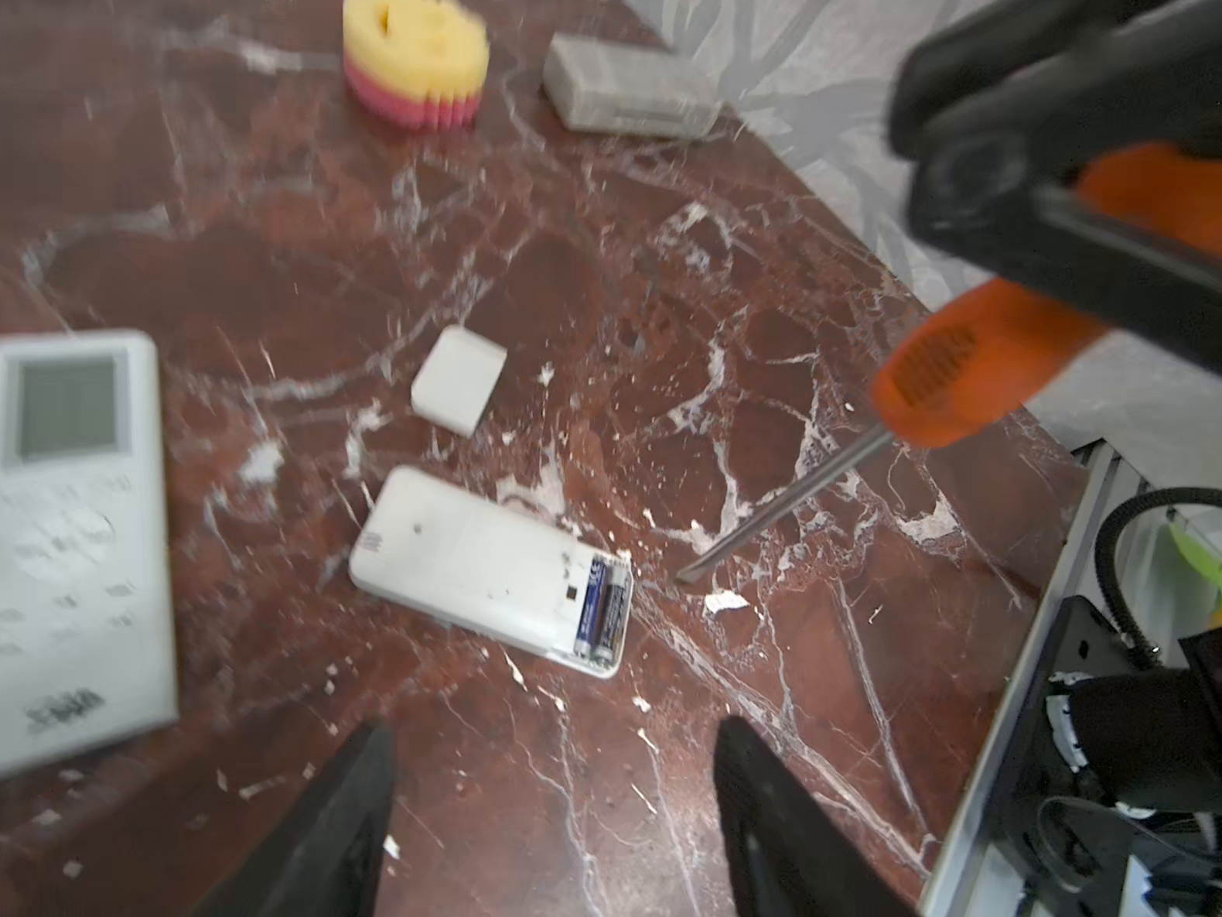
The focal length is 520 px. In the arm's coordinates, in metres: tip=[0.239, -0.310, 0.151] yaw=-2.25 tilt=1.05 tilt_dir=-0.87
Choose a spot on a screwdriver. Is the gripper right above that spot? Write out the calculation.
Screwdriver: pixel (1003, 339)
Spot straight below the gripper: (440, 779)
Error right in the picture ≈ 0.061 m
Error up in the picture ≈ 0.055 m
Picture right, in the arm's axes = (cos(yaw), sin(yaw)) = (cos(-2.25), sin(-2.25)) = (-0.628, -0.778)
Picture up, in the arm's axes = (-sin(yaw), cos(yaw)) = (0.778, -0.628)
Move = error right · picture right + error up · picture up = 0.061 · (-0.628, -0.778) + 0.055 · (0.778, -0.628) = (0.004, -0.082) m
Goal = tip + move = (0.239, -0.310) + (0.004, -0.082) = (0.243, -0.392) m
Length of the move = √(0.004² + (-0.082)²) = 0.082 m
Lined up (within 0.02 m)? 0.082 ≥ 0.02, so no
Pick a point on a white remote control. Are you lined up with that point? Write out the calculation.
White remote control: pixel (70, 648)
Spot straight below the gripper: (440, 779)
Error right in the picture ≈ -0.131 m
Error up in the picture ≈ 0.036 m
Picture right, in the arm's axes = (cos(yaw), sin(yaw)) = (cos(-2.25), sin(-2.25)) = (-0.628, -0.778)
Picture up, in the arm's axes = (-sin(yaw), cos(yaw)) = (0.778, -0.628)
Move = error right · picture right + error up · picture up = -0.131 · (-0.628, -0.778) + 0.036 · (0.778, -0.628) = (0.110, 0.079) m
Goal = tip + move = (0.239, -0.310) + (0.110, 0.079) = (0.349, -0.231) m
Length of the move = √(0.110² + 0.079²) = 0.135 m
Lined up (within 0.02 m)? 0.135 ≥ 0.02, so no
